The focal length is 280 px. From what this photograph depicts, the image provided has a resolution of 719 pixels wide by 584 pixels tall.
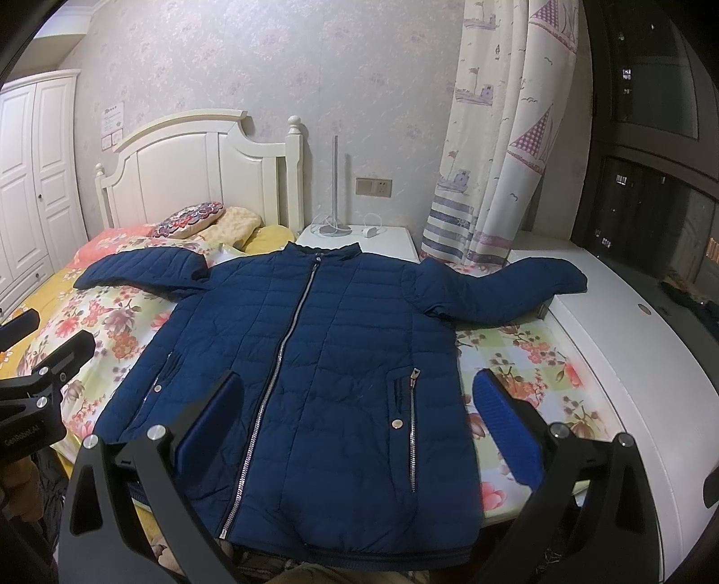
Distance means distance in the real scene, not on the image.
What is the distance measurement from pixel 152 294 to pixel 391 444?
0.564m

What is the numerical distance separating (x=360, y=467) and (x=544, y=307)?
0.509 meters

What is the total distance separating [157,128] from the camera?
3.385ft

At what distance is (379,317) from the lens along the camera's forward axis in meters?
0.481

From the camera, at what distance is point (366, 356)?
395mm

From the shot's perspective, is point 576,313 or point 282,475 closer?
point 282,475

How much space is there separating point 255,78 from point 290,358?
1.378m

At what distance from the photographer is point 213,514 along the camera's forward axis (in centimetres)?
18.8

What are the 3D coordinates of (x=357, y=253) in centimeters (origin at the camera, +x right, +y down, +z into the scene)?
(-0.3, -10.7, 69.0)

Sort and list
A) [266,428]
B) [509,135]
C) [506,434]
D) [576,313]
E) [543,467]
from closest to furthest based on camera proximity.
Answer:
1. [543,467]
2. [506,434]
3. [266,428]
4. [576,313]
5. [509,135]

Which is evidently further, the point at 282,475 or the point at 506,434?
the point at 282,475

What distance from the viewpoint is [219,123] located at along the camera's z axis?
3.494 ft

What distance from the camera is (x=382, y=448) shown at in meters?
0.276

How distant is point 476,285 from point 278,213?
110.3cm

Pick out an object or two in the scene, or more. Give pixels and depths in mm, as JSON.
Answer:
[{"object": "bed", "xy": [517, 360], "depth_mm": 418}]

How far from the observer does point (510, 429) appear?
0.247ft

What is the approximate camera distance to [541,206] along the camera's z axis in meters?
0.807

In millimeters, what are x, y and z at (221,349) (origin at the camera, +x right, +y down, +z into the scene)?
(-214, 83, 394)
